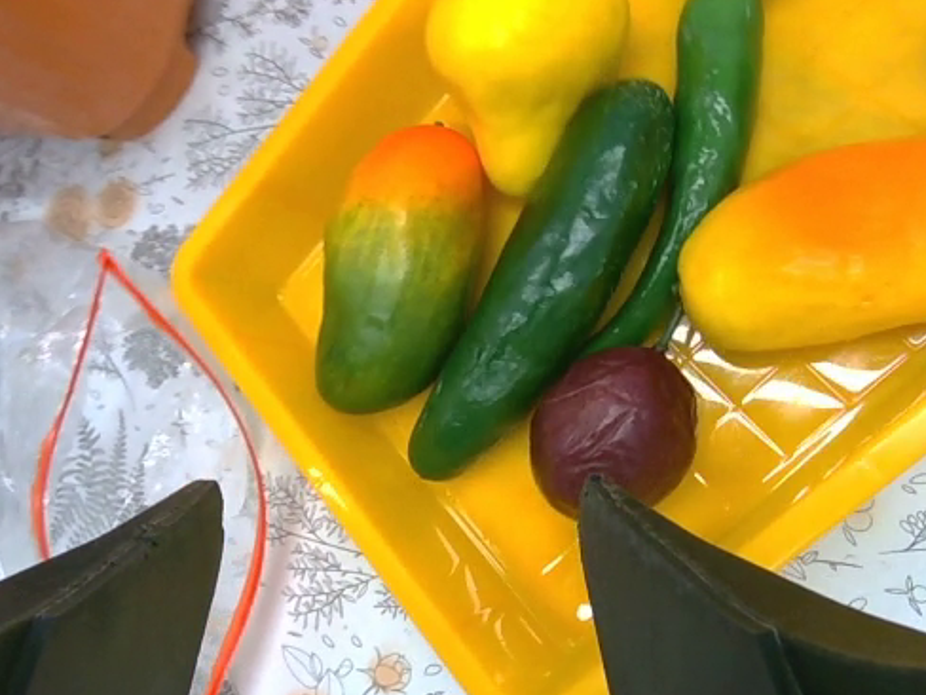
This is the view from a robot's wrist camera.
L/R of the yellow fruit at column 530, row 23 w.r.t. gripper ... right
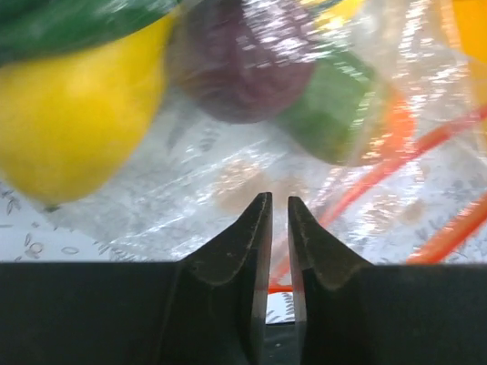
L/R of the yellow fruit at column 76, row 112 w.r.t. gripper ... left
